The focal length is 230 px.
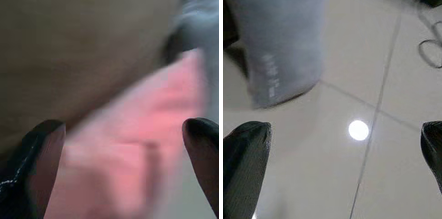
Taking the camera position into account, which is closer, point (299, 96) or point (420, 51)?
point (299, 96)

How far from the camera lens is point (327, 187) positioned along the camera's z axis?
1.988 feet

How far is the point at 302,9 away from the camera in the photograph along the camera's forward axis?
48.4 centimetres

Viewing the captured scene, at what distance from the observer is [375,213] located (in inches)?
24.58

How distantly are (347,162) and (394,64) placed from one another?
0.469m

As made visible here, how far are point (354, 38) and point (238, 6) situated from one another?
542 mm

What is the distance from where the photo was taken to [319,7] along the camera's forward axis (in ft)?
1.712

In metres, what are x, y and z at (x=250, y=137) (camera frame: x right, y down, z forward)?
(-0.028, 0.010, 0.077)

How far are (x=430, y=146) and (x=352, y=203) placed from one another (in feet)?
1.859

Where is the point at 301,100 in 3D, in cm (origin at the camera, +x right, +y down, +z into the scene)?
(-9.7, -2.7, 69.3)

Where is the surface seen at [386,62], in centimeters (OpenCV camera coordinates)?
(21.2, -18.7, 90.8)

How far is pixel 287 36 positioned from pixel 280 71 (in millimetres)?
95

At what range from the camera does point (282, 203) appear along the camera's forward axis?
21.72 inches

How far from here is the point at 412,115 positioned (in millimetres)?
836

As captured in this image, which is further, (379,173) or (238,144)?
(379,173)

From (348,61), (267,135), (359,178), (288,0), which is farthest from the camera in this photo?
(348,61)

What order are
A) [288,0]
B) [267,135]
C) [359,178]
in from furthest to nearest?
[359,178]
[288,0]
[267,135]

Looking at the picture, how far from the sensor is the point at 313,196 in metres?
0.584

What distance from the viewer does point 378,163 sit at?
27.40 inches

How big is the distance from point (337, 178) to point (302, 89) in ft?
0.876

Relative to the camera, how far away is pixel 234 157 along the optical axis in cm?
6.7

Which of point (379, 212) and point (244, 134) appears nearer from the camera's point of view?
point (244, 134)

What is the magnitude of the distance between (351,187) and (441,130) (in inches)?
22.89
